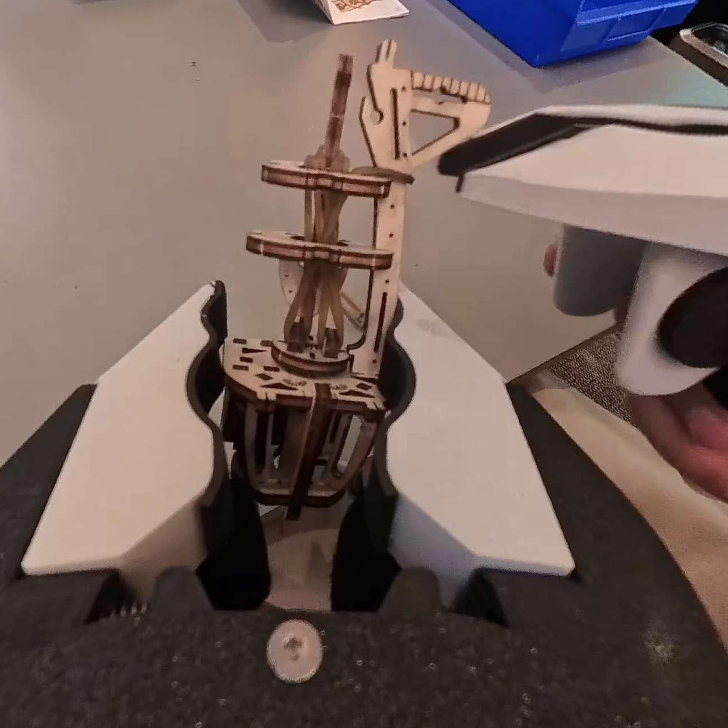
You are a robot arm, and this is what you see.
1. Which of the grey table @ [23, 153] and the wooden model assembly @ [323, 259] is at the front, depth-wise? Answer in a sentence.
In this photo, of the grey table @ [23, 153] and the wooden model assembly @ [323, 259], the one closer to the camera is the wooden model assembly.
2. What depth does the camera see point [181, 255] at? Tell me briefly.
The depth of point [181, 255] is 0.254 m.
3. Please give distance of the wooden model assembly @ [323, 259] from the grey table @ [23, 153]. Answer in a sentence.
The distance separating the wooden model assembly @ [323, 259] and the grey table @ [23, 153] is roughly 0.284 m.
